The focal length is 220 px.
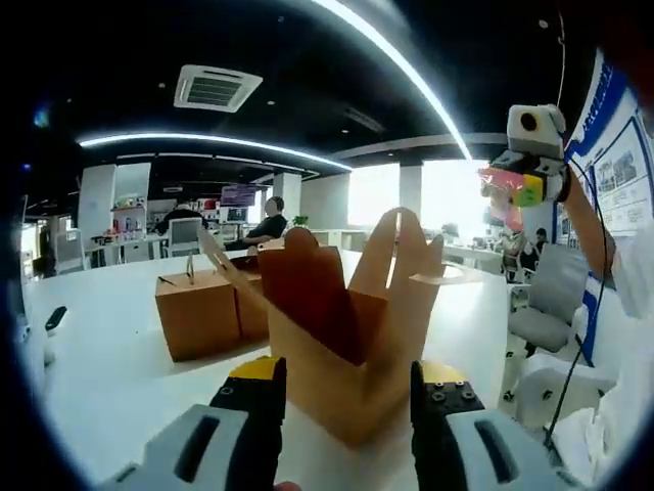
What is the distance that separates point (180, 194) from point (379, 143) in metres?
5.254

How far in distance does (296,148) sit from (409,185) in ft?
8.494

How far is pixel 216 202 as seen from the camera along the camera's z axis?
533.7cm

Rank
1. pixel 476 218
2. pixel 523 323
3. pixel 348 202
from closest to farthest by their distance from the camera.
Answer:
pixel 523 323 < pixel 476 218 < pixel 348 202

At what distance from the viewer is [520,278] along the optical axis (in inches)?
93.73

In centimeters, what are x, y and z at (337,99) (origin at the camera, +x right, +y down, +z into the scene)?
(-6.8, -224.4, 237.9)

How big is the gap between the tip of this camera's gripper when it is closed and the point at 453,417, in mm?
83

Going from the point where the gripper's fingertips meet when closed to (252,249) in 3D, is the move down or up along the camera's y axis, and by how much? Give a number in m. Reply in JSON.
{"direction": "up", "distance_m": 0.069}

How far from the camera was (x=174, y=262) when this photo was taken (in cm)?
69.5

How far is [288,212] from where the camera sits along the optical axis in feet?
19.034

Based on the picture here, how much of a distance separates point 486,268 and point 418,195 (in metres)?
2.834

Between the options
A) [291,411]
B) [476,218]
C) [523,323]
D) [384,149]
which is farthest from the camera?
[384,149]

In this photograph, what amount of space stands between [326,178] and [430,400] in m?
6.074

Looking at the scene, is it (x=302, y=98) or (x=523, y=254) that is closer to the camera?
(x=302, y=98)

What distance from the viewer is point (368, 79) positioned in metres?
1.884

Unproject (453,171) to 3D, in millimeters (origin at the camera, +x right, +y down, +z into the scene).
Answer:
(2271, -1856, 3742)

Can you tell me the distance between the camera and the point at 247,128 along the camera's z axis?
2897 mm

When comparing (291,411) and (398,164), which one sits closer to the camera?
(291,411)

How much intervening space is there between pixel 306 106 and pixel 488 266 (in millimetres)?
3174

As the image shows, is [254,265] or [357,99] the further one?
[357,99]

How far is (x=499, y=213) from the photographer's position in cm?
14.9

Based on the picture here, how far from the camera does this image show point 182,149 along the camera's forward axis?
311.5 centimetres

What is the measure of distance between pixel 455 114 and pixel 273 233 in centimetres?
312.3

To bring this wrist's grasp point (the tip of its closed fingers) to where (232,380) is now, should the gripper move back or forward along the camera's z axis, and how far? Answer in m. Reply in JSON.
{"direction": "back", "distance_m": 0.051}

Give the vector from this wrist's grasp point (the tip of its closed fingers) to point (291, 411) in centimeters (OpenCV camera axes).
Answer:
(-4.0, 7.5, 2.2)

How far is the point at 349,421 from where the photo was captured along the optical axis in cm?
11.6

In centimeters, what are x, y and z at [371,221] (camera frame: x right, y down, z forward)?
(69.9, -97.4, 514.2)
